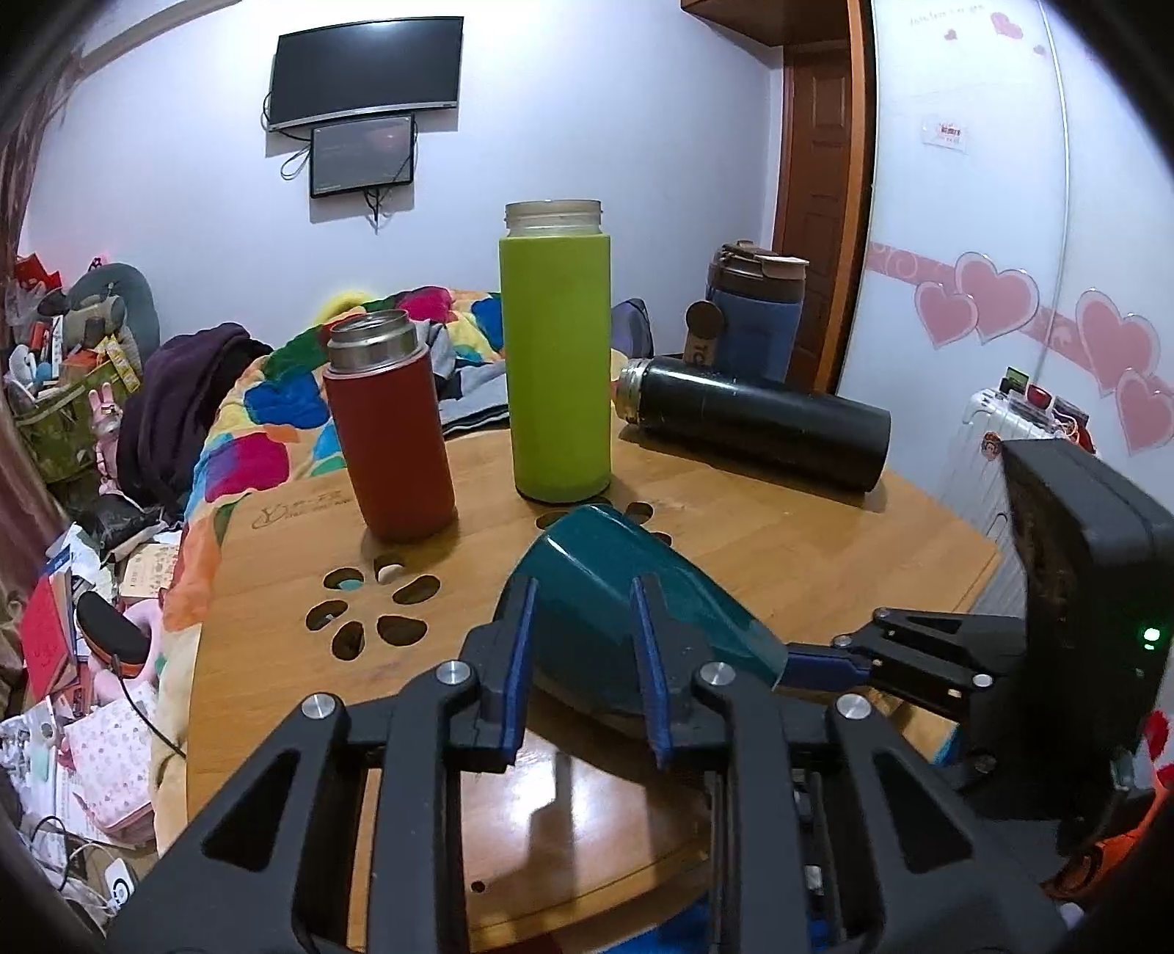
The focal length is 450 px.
### Give your best guess for how wide the tall green bottle is.
[A] 1.3 inches [B] 4.3 inches [C] 2.3 inches [D] 0.7 inches
C

### Camera distance of the tall green bottle?
[A] 8.2 inches [B] 4.9 inches [C] 23.2 inches [D] 13.8 inches
A

